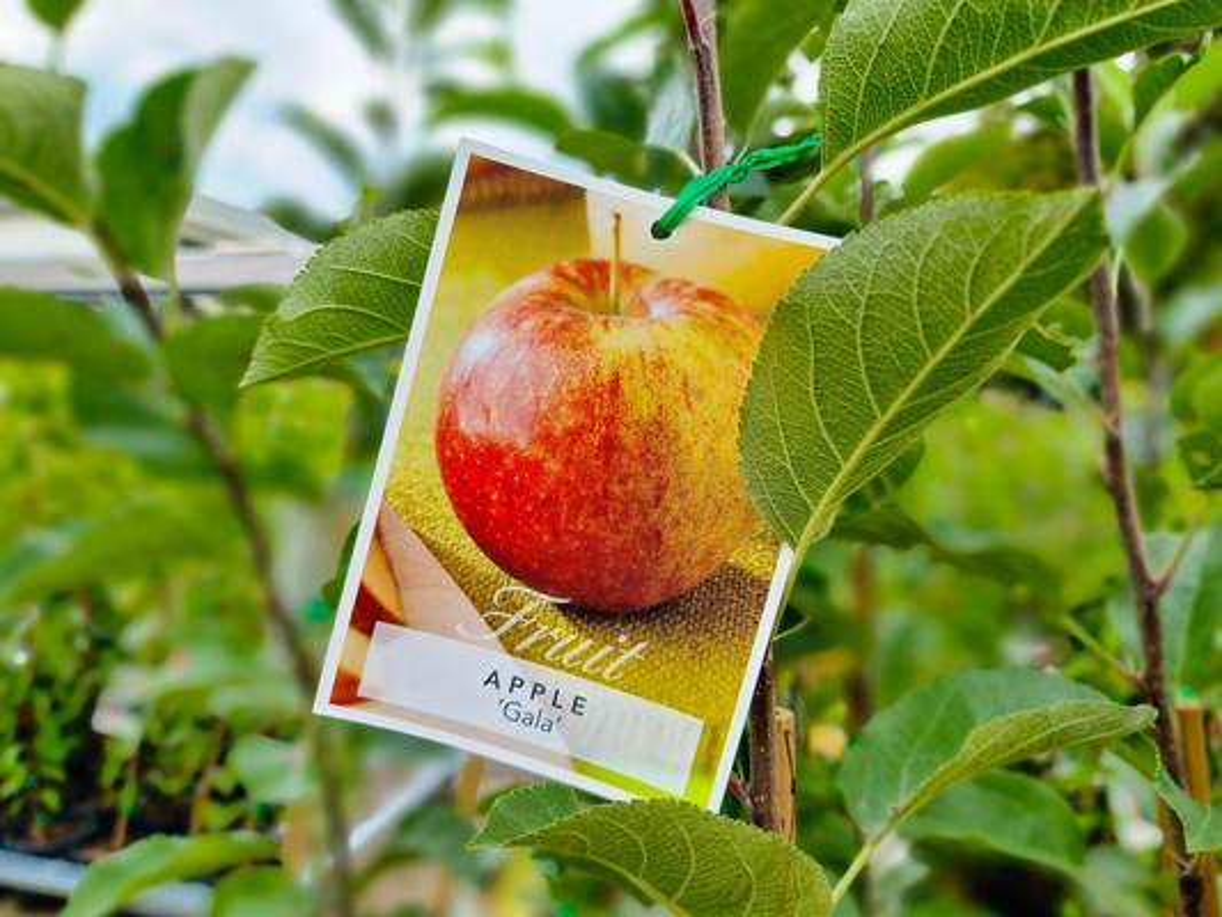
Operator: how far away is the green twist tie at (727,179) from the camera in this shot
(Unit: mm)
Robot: 297 millimetres
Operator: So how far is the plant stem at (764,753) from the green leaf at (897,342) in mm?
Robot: 101 millimetres
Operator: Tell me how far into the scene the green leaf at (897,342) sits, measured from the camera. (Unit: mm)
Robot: 267 millimetres
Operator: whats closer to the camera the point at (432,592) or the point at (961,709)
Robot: The point at (432,592)
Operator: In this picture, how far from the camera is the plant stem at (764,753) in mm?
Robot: 306 millimetres
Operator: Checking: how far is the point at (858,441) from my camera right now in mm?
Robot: 283 millimetres
